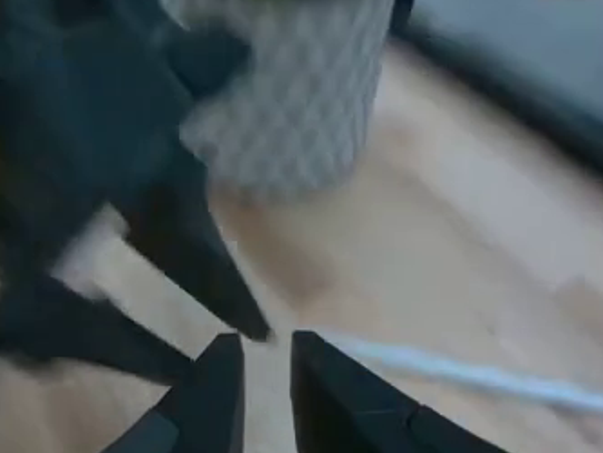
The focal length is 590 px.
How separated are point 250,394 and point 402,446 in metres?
0.215

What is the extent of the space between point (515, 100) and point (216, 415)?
16.50 inches

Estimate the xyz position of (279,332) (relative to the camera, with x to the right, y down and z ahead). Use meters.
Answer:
(-0.012, 0.053, 0.297)

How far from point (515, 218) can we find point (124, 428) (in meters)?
0.255

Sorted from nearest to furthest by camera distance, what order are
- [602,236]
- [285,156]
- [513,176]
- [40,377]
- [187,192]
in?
[187,192]
[40,377]
[285,156]
[602,236]
[513,176]

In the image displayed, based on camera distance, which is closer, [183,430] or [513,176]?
[183,430]

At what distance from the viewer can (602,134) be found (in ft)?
1.354

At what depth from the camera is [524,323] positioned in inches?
12.45

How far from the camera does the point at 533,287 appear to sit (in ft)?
1.095

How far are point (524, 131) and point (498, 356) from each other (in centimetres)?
19.5

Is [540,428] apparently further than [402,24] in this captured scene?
No

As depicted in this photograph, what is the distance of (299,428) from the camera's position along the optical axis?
98 mm

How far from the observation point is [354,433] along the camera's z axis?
7.2 centimetres

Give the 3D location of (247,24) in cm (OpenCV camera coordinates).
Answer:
(-2.7, -9.8, 28.8)

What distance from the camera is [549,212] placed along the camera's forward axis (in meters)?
0.378

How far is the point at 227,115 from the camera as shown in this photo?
326 millimetres

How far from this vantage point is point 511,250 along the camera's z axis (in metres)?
0.352

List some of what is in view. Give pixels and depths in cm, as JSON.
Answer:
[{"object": "white pencil", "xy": [498, 379], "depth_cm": 29.1}]
